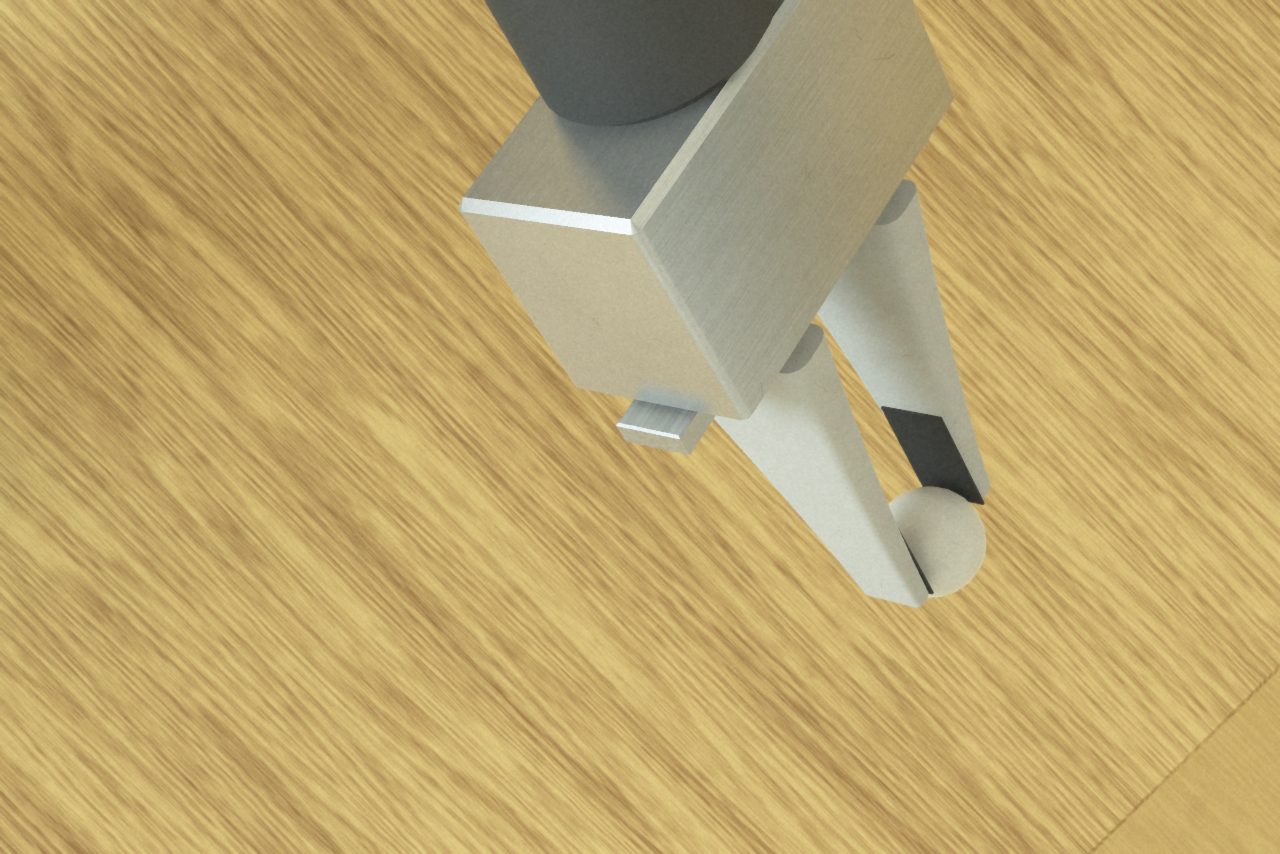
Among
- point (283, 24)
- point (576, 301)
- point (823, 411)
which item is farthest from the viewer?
point (283, 24)

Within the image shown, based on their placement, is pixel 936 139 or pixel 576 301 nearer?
pixel 576 301

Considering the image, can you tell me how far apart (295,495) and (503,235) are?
1.494ft

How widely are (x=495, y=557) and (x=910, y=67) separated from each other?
0.44 m

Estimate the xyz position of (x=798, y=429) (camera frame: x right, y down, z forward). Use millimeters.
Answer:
(33, 1, 467)

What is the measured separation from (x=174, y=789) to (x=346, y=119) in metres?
0.27

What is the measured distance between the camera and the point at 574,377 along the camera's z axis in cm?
45.6

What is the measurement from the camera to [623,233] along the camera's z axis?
0.40 m

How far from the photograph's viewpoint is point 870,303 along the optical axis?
49.1cm

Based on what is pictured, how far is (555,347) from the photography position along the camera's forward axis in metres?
0.45

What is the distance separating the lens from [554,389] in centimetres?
86.1

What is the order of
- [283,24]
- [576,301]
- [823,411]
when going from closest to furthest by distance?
[576,301]
[823,411]
[283,24]

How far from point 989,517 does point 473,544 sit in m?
0.20

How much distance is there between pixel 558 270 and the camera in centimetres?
42.3

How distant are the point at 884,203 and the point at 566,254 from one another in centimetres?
7.6

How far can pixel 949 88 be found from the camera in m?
0.47

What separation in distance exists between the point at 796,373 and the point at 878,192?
0.04 metres

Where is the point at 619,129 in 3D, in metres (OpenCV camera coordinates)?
(-0.004, -0.056, 0.417)

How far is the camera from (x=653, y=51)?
400 mm

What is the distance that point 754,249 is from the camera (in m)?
0.42

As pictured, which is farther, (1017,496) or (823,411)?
(1017,496)

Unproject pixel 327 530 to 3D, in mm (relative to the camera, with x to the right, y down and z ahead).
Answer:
(-121, 40, 862)

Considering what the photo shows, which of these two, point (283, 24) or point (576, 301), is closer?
point (576, 301)
